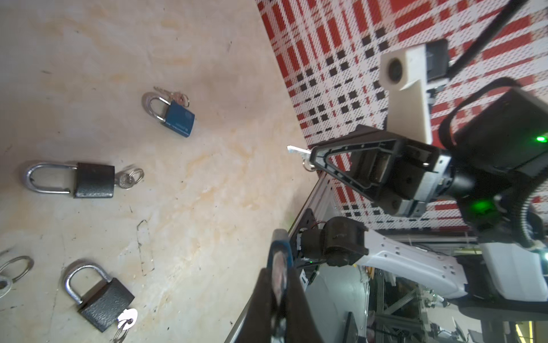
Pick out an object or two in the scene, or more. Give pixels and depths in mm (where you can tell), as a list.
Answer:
- small silver key (297, 150)
- padlock (278, 261): 90 mm

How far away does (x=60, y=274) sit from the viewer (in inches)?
6.67

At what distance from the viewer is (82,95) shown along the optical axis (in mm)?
202

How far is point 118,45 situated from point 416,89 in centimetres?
33.6

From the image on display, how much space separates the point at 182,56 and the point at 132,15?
0.229 ft

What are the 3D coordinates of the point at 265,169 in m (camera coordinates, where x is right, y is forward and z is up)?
(-0.028, 0.429, 0.001)

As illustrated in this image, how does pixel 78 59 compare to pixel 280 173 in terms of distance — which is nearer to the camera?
pixel 78 59

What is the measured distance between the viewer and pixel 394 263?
37.6 cm

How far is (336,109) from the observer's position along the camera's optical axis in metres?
0.612

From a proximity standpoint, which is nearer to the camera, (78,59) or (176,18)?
(78,59)

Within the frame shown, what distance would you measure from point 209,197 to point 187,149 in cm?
7.5

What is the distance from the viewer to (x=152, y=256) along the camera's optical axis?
22.6cm

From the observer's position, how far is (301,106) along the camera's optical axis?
2.159ft

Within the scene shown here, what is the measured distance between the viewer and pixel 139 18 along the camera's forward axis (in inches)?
10.38

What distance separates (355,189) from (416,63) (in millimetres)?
114

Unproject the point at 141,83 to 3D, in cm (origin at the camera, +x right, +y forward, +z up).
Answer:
(-17.8, 25.0, 10.5)

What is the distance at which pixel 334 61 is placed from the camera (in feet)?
1.842
